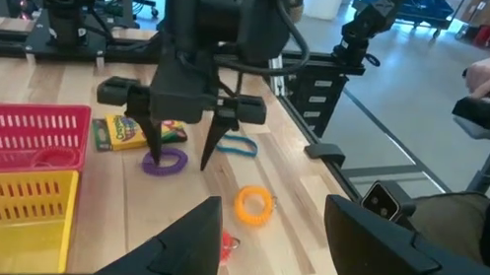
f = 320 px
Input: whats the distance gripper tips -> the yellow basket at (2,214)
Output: About 29.5 centimeters straight-line.
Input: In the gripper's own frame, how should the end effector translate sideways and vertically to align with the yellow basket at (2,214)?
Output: Go 23.4 centimeters to the left and 9.4 centimeters down.
